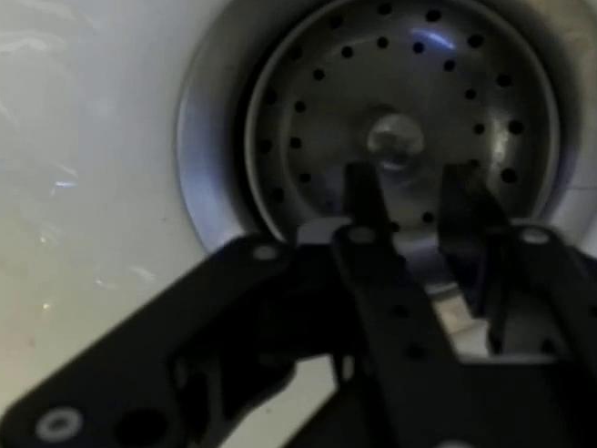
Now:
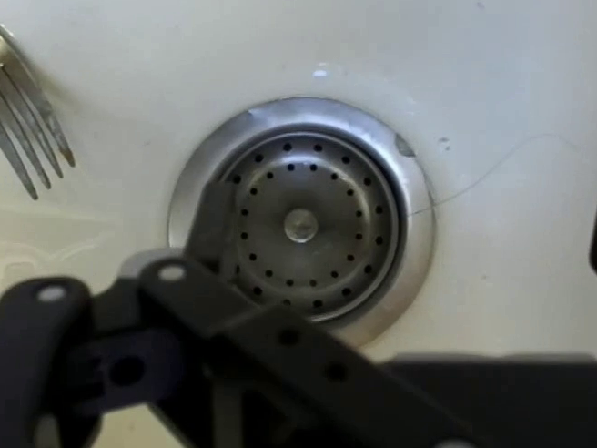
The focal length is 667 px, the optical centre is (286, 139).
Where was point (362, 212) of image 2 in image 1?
[500, 157]
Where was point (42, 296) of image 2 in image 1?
on the gripper
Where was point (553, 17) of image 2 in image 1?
out of view
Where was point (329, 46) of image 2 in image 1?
out of view
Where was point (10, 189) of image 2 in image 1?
out of view
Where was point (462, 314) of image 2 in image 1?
hidden
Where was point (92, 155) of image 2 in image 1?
out of view
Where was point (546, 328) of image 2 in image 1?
out of view
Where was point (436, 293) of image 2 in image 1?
hidden
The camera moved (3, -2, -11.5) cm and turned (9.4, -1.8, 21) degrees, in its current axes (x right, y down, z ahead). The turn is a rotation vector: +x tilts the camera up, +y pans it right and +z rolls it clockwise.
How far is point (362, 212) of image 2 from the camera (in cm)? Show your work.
Same point in image 1: (500, 157)
Lens distortion: small
Corrected for the turn = (500, 157) rotated by (-9.4, 1.8, -21) degrees = (537, 182)
Shift in x = 537 - 362 = 175 px
Pixels from centre = 537 - 286 = 251 px
Depth = (focal length * move right - pixels from centre * move ahead) / shift = (667 * 3 - 251 * (-11.5)) / 175 = (2001 - (-2886.5)) / 175 = 4887.5 / 175 = 27.9 cm
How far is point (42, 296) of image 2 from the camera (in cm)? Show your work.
Same point in image 1: it moves with the camera, so can't triangulate
Depth ~ 10.5 cm
